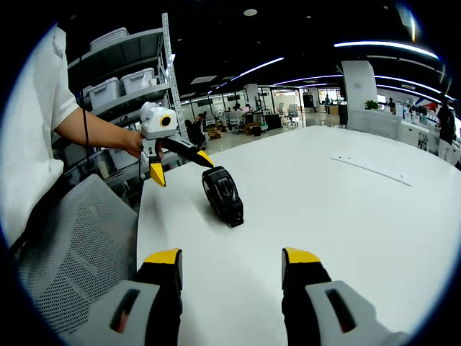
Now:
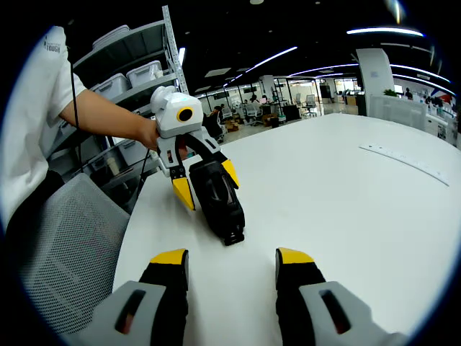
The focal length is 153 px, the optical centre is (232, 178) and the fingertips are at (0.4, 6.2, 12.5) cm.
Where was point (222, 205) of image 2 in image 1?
[229, 199]
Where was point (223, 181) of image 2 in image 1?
[230, 182]
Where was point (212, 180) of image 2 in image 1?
[223, 180]
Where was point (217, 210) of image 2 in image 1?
[224, 203]
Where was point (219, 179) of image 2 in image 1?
[227, 181]
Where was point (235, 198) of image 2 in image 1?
[237, 194]
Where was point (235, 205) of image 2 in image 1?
[236, 199]
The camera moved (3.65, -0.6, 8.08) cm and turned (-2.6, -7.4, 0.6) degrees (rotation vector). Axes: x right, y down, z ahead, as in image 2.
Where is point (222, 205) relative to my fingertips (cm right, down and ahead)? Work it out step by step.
In image 1: (229, 199)
Lens distortion: small
Corrected for the turn = (229, 199) rotated by (2.6, 7.4, -0.6) degrees = (249, 192)
Disparity in x = 249 - 222 = 27 px
Pixels from centre = 249 - 232 = 17 px
Depth = (focal length * move right - pixels from centre * move ahead) / disparity = (153 * 3.65 - 17 * 8.08) / 27 = (558.45 - 137.36) / 27 = 421.09 / 27 = 15.6 cm
Right of the camera = (x - centre x) * depth / focal length = (222 - 232) * 15.6 / 153 = -1.0 cm
Down from the camera = (y - centre y) * depth / focal length = (205 - 178) * 15.6 / 153 = 2.8 cm
From the fingertips = (right, down, depth) - fingertips = (-1.0, 2.8, 15.6) - (0.4, 6.2, 12.5) = (-1.4, -3.4, 3.1) cm
Would the fingertips close on that exact spot? no
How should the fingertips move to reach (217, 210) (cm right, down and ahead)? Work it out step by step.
In image 1: (224, 203)
Lens distortion: small
Corrected for the turn = (224, 203) rotated by (2.6, 7.4, -0.6) degrees = (244, 196)
Disparity in x = 244 - 217 = 27 px
Pixels from centre = 244 - 232 = 12 px
Depth = (focal length * move right - pixels from centre * move ahead) / disparity = (153 * 3.65 - 12 * 8.08) / 27 = (558.45 - 96.96) / 27 = 461.49 / 27 = 17.1 cm
Right of the camera ≈ -1.8 cm
Down from the camera ≈ 3.7 cm
From the fingertips = (right, down, depth) - fingertips = (-1.8, 3.7, 17.1) - (0.4, 6.2, 12.5) = (-2.2, -2.5, 4.6) cm
Would the fingertips close on that exact spot? no
